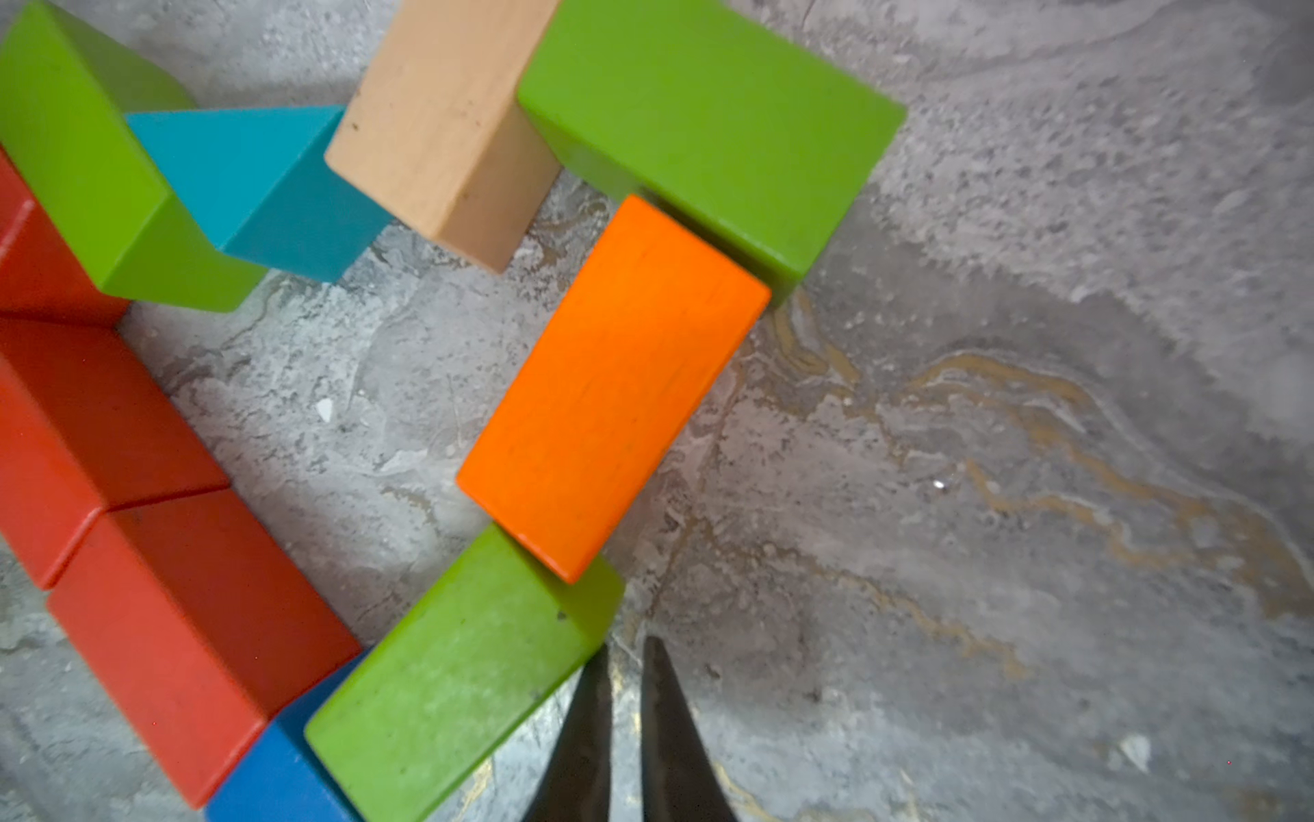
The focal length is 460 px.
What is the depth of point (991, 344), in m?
0.095
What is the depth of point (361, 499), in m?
0.125
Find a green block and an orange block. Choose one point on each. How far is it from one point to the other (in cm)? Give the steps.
Green block: pixel (712, 135), depth ≈ 7.7 cm
Orange block: pixel (612, 385), depth ≈ 8.2 cm
Gap in the image plane ≈ 4.2 cm
Depth gap = 8.2 − 7.7 = 0.5 cm
Straight-line distance = √(gap in the image plane² + depth gap²) = √(4.2² + 0.5²) = 4.2 cm
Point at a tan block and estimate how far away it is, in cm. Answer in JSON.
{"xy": [441, 120], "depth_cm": 8.7}
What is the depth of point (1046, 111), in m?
0.092
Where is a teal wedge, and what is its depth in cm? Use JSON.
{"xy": [263, 185], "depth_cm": 9.5}
